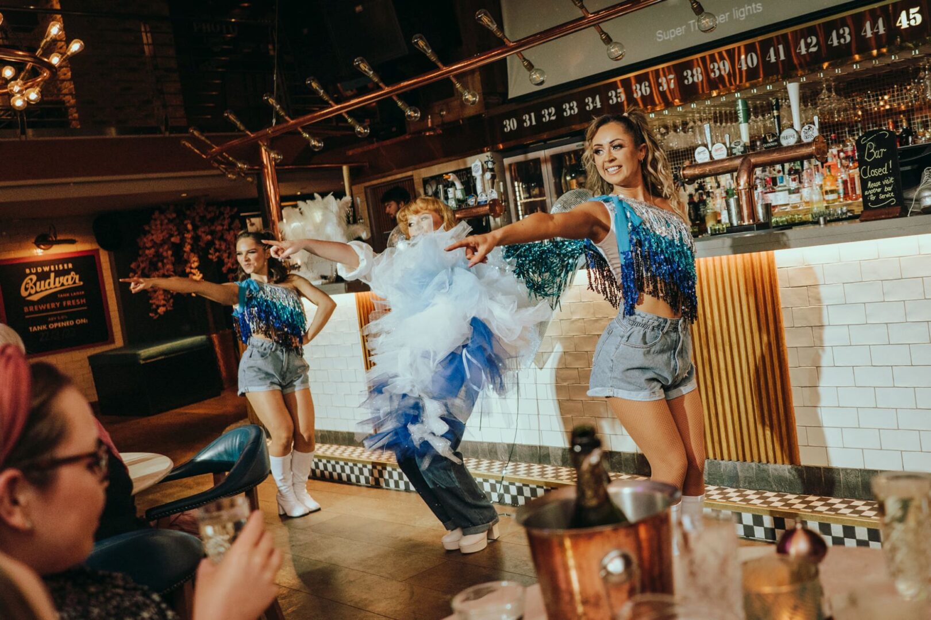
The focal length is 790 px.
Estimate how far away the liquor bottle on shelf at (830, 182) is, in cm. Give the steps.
Endpoints: (830, 161), (831, 203)
Actual span ≈ 25.4 cm
Span in the image = √((831 − 830)² + (203 − 161)²) = 42 px
Distance = focal length × actual span / span in the image = 790 × 25.4 / 42 = 477.8 cm
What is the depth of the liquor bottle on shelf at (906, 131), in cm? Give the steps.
Endpoints: (904, 116), (904, 146)
Actual span ≈ 19.3 cm
Span in the image = 146 − 116 = 30 px
Distance = focal length × actual span / span in the image = 790 × 19.3 / 30 = 508.2 cm
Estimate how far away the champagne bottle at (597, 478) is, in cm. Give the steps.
Endpoints: (591, 425), (592, 527)
Actual span ≈ 12.8 cm
Span in the image = √((592 − 591)² + (527 − 425)²) = 102 px
Distance = focal length × actual span / span in the image = 790 × 12.8 / 102 = 99.1 cm
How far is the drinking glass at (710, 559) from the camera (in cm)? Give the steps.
Endpoints: (710, 511), (710, 619)
Actual span ≈ 13.6 cm
Span in the image = 619 − 511 = 108 px
Distance = focal length × actual span / span in the image = 790 × 13.6 / 108 = 99.5 cm
